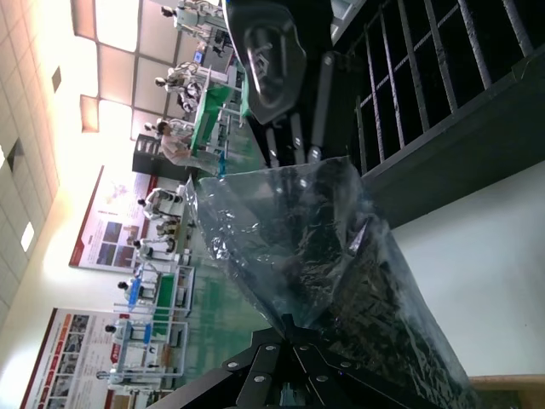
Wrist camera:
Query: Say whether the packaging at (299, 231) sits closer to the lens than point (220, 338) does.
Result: yes
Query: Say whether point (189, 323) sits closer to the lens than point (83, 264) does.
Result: yes
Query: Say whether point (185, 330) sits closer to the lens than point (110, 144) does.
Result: yes
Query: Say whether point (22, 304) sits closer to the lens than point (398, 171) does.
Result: no
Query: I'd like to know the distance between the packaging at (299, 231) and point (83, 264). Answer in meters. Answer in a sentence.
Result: My estimate is 7.87 metres.
